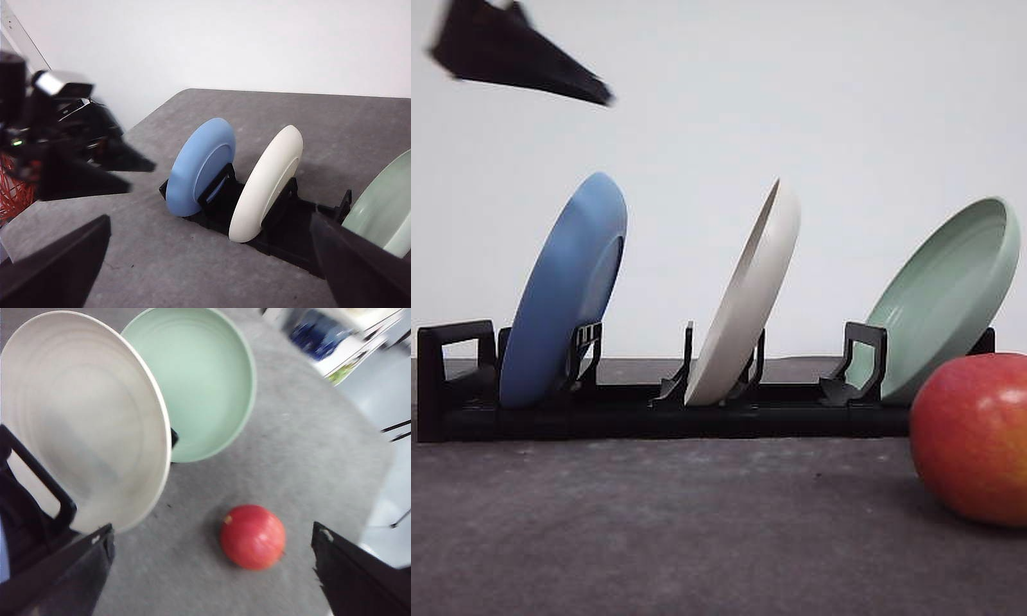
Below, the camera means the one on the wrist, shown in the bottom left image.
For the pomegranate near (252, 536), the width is 0.082 m.
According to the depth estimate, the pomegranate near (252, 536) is 0.343 m from the camera.
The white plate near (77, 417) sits 0.319 m from the camera.
